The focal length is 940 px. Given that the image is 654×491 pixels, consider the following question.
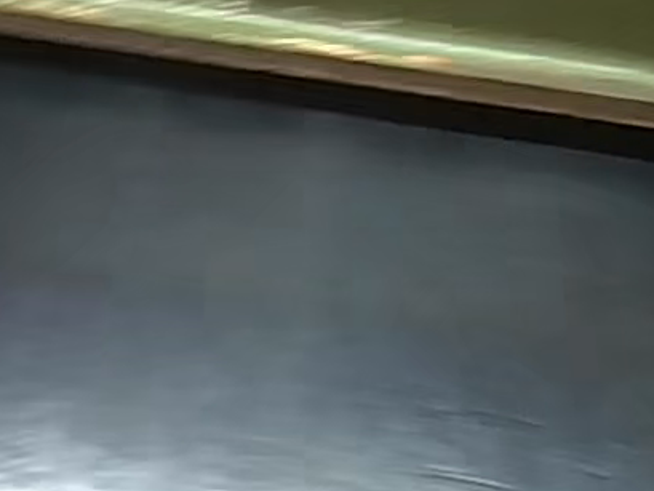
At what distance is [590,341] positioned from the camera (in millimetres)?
488

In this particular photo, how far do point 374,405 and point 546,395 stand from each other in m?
0.081

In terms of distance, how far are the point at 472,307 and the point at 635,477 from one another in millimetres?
102

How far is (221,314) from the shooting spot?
1.547 feet

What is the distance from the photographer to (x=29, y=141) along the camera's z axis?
0.506 m

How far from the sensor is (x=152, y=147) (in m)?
0.505

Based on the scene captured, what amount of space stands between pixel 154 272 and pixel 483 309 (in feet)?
0.543

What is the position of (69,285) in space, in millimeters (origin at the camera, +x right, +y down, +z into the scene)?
(-132, 20, 474)

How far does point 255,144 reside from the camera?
0.505m

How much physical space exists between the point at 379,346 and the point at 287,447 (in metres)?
0.066

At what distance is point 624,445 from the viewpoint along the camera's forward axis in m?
0.471

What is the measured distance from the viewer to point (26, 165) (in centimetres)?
50.0

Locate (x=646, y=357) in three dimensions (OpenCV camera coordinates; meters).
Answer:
(0.154, 0.052, 0.491)

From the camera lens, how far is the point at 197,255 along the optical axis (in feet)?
1.574

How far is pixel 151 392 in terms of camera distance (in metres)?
0.458

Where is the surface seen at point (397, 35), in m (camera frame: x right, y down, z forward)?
(0.037, -0.111, 0.489)
